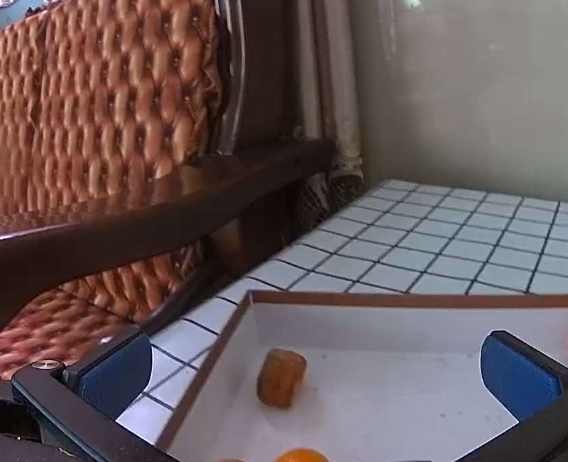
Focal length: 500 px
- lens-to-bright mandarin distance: 8.6 inches
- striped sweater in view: 0
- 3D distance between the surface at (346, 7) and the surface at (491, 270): 16.8 inches
